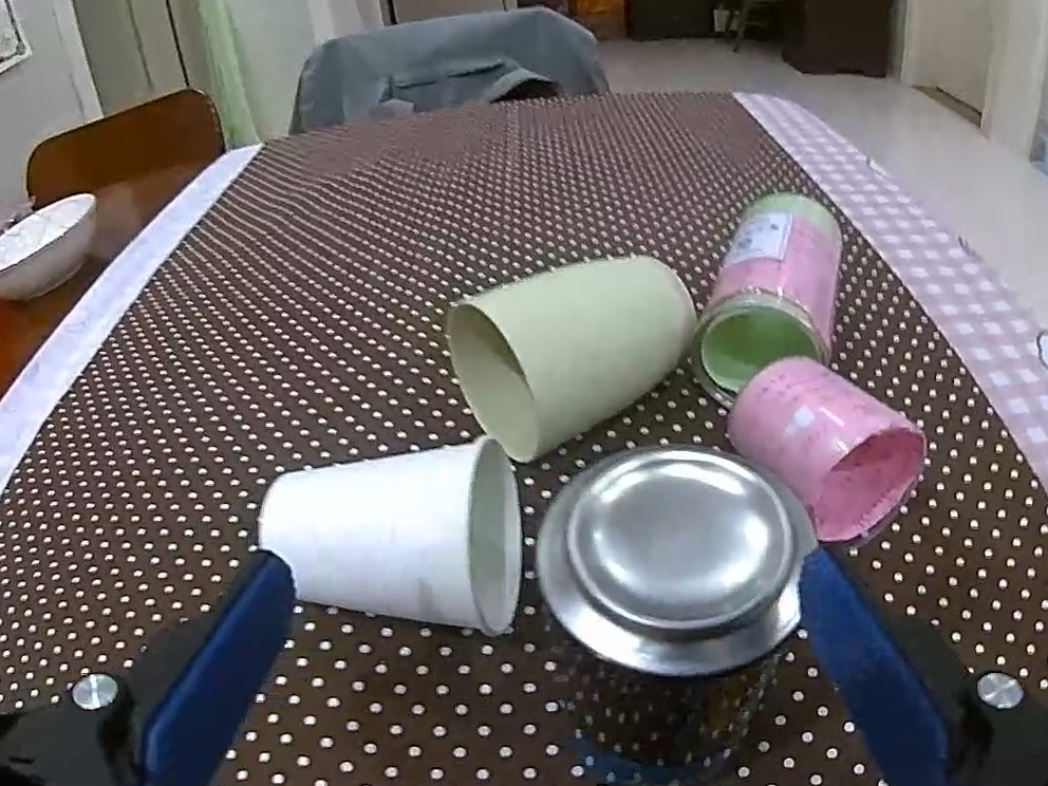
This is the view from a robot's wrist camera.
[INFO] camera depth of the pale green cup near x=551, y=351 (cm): 26.8
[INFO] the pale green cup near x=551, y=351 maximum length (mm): 122
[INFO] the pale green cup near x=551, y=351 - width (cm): 7.2
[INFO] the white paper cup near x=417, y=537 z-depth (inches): 8.1
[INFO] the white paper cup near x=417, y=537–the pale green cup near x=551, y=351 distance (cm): 9.9
